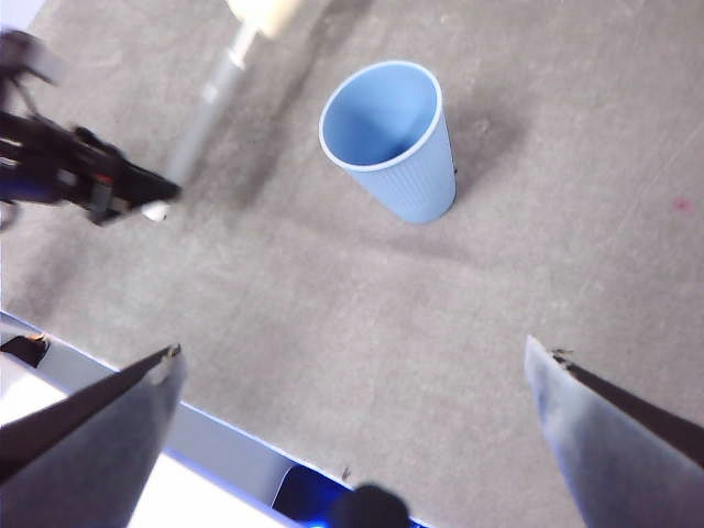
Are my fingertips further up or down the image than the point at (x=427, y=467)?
Up.
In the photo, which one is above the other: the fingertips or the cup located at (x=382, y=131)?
The cup located at (x=382, y=131).
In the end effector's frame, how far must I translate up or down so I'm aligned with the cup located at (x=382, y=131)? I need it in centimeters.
2.9 centimeters up.
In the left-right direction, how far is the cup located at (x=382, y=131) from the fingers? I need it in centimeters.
1.7 centimeters to the right.
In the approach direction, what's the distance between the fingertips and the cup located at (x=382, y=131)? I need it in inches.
10.8 inches.
